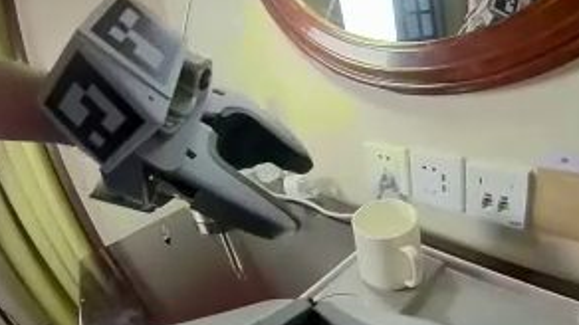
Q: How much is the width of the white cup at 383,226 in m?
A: ~0.073 meters
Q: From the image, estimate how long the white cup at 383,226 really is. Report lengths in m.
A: ~0.118 meters
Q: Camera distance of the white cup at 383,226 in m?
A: ~0.354 meters
